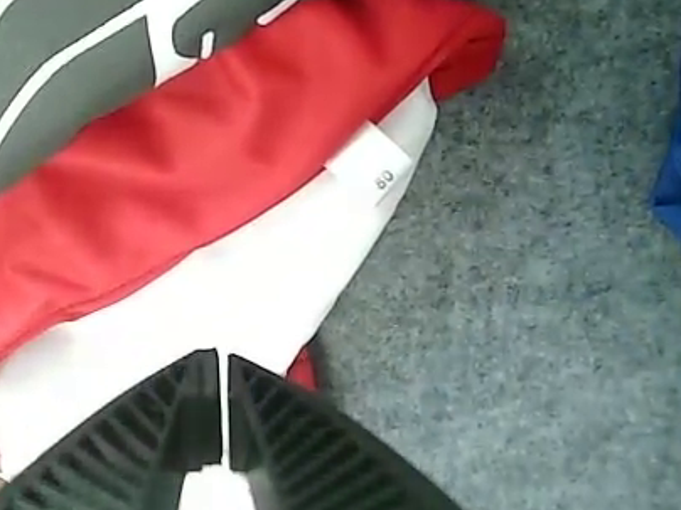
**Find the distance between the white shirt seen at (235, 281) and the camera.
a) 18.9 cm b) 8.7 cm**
a

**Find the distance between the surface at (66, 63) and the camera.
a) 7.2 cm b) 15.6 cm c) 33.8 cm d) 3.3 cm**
b

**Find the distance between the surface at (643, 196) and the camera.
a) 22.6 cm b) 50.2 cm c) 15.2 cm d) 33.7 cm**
a

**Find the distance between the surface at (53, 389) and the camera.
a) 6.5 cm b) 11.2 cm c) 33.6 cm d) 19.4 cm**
d

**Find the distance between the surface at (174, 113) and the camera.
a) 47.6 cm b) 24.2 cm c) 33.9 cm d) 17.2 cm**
d

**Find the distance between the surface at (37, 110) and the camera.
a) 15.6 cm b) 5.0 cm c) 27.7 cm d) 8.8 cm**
a

